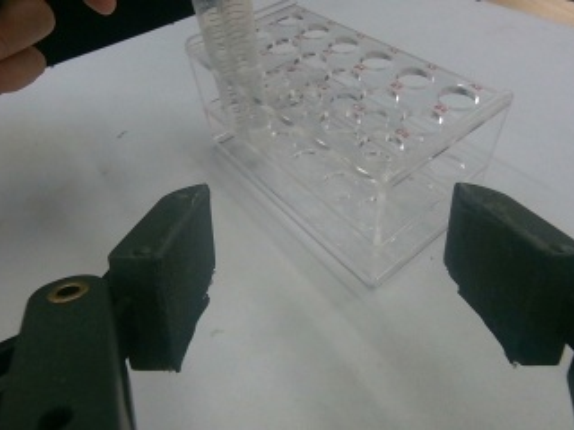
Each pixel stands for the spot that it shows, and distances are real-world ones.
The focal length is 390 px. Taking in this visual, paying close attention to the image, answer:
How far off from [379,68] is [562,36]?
0.808 ft

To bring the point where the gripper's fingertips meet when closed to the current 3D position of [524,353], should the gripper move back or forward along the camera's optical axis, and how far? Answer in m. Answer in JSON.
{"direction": "back", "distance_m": 0.035}

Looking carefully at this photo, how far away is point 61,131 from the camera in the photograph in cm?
30.0

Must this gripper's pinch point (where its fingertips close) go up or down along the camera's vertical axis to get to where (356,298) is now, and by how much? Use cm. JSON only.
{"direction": "down", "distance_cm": 3.1}

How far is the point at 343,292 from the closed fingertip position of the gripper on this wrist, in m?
0.082

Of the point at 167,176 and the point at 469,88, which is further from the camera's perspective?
the point at 167,176

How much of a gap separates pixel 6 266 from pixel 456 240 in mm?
235

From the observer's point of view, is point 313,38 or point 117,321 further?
point 313,38

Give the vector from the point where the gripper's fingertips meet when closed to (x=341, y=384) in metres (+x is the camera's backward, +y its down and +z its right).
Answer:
(-0.048, 0.062, 0.009)

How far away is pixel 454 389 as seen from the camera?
6.06 inches

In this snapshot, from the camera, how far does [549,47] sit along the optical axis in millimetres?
312

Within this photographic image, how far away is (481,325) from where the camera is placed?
170 millimetres

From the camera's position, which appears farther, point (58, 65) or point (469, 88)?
point (58, 65)

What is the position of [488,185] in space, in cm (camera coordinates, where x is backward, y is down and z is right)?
(-22.2, -1.7, 11.8)

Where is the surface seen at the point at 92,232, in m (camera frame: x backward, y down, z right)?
(-0.230, 0.010, -0.113)

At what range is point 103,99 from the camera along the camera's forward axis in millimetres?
324

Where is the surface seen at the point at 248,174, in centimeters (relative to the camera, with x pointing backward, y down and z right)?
(-24.9, -2.6, -2.4)

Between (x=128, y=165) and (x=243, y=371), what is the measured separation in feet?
0.546

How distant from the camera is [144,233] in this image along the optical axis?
0.263 feet

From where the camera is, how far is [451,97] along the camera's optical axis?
166 mm

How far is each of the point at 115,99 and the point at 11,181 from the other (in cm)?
10.1

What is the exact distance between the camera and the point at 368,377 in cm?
16.1

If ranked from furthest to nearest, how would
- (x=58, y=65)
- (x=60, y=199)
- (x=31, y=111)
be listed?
1. (x=58, y=65)
2. (x=31, y=111)
3. (x=60, y=199)

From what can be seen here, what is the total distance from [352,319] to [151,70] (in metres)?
0.286

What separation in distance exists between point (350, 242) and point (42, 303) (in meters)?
0.145

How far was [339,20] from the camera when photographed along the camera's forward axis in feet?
1.241

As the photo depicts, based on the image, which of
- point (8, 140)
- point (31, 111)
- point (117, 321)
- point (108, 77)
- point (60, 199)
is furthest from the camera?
point (108, 77)
